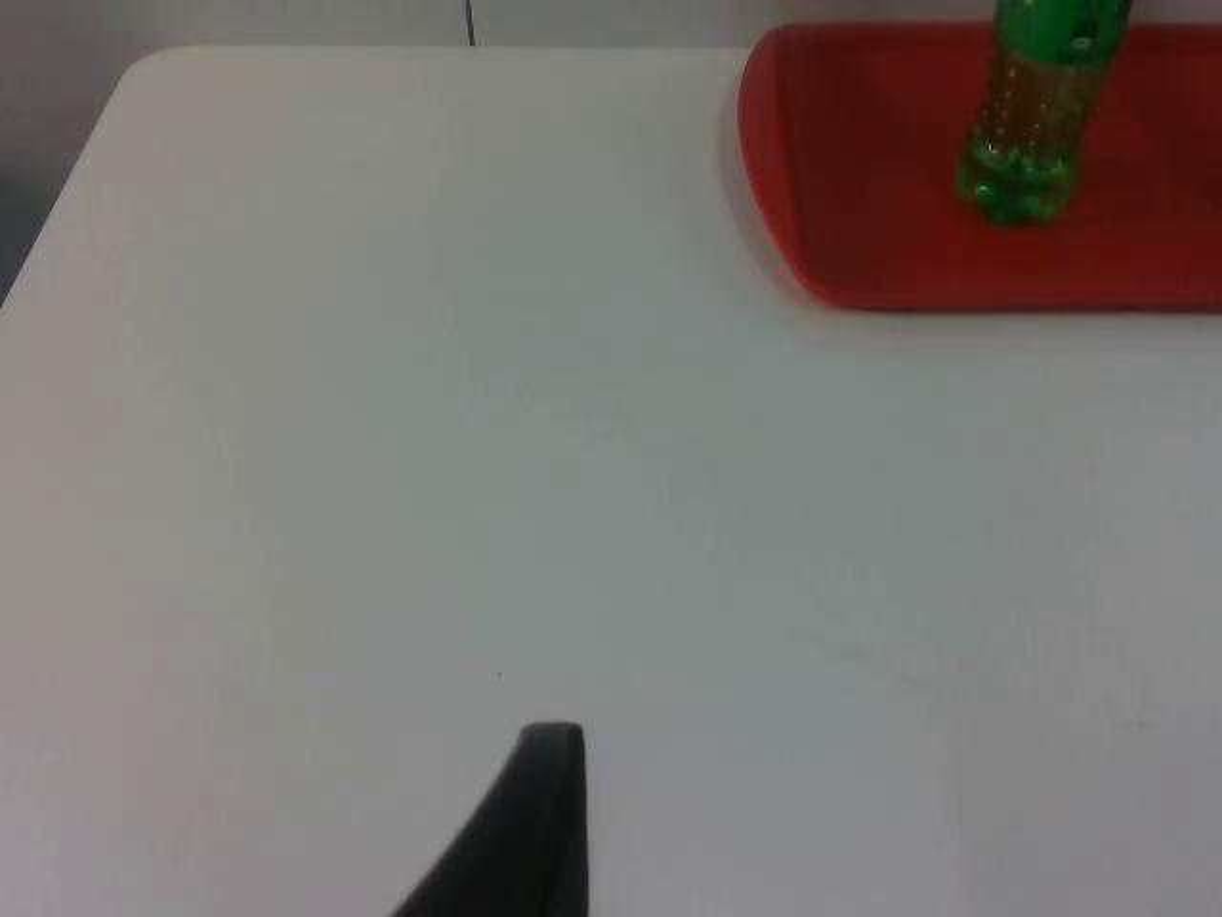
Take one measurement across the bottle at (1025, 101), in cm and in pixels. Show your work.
True span ≈ 5.1 cm
Edge pixels: (988, 92), (1089, 117)
Span in the image = √((1089 − 988)² + (117 − 92)²) = 104 px
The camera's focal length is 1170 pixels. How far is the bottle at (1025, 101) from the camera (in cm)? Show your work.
Depth = focal length × true span ÷ span in the image = 1170 × 5.1 ÷ 104 = 57.4 cm
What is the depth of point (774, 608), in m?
0.471
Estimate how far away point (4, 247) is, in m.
0.845
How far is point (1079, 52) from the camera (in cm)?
53.9
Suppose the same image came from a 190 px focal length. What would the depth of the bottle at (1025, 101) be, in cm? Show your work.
Depth = focal length × true span ÷ span in the image = 190 × 5.1 ÷ 104 = 9.3 cm
